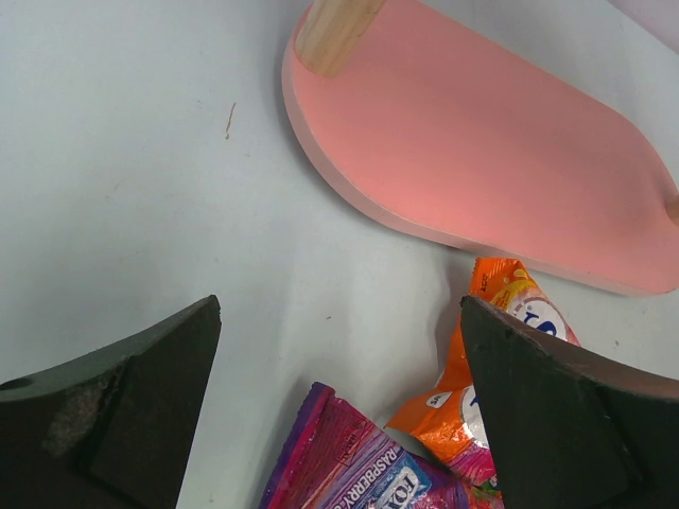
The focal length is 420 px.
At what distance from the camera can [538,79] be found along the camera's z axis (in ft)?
1.116

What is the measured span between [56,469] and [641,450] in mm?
90

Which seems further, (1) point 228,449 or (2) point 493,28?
(2) point 493,28

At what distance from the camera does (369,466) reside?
0.178m

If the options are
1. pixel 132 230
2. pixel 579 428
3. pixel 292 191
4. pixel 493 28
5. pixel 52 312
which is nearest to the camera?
pixel 579 428

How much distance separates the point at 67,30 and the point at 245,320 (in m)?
0.168

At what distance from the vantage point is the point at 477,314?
130mm

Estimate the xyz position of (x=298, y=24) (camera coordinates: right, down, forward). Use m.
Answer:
(-0.025, -0.133, 0.234)

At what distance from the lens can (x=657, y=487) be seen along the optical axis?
6.1 centimetres

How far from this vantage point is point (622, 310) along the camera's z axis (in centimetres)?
34.6

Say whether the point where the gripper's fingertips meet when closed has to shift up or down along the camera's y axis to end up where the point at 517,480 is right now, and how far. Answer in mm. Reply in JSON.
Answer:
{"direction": "down", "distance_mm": 38}

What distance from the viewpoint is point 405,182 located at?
23.8 centimetres

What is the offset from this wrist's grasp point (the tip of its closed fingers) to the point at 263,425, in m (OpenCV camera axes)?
(-0.035, 0.060, 0.042)

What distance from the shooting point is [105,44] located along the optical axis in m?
0.209

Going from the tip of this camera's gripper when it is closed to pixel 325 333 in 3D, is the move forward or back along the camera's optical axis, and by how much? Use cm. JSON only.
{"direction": "forward", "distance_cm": 6.9}

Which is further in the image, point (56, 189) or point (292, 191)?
point (292, 191)

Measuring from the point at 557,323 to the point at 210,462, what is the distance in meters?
0.191

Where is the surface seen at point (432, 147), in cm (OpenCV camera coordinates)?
(5.5, -6.8, 25.6)

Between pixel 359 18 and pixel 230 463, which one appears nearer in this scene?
pixel 230 463

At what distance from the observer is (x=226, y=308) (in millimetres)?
199

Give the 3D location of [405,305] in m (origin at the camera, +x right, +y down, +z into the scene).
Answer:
(0.037, 0.029, 0.247)

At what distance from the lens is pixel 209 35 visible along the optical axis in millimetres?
239

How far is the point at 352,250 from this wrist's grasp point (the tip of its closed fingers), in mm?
94

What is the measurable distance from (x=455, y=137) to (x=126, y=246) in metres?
0.204

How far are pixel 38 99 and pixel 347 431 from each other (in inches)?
8.09

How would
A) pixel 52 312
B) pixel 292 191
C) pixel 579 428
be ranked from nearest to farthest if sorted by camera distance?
pixel 579 428
pixel 52 312
pixel 292 191
